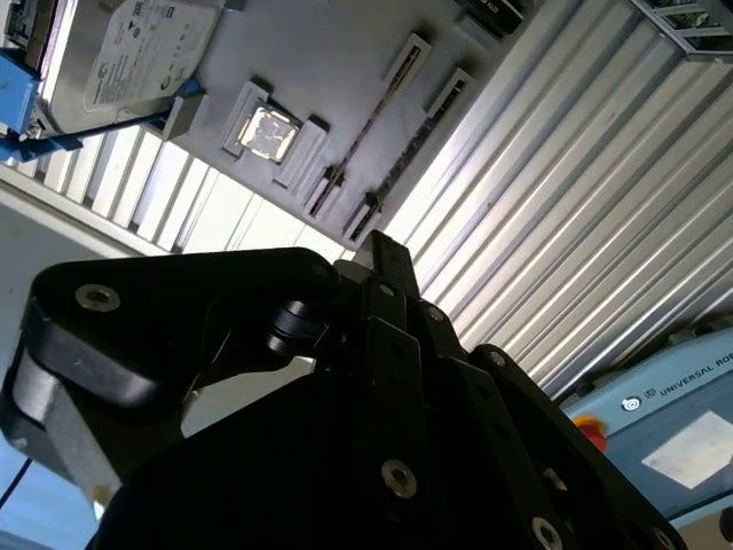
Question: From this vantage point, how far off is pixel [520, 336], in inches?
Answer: That's 16 inches.

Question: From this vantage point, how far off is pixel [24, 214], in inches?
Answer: That's 15 inches.

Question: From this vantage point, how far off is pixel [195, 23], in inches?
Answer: That's 11 inches.

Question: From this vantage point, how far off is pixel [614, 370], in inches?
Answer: That's 16 inches.

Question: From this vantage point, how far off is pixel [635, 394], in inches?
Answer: That's 15 inches.

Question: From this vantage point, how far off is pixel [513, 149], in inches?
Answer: That's 13 inches.

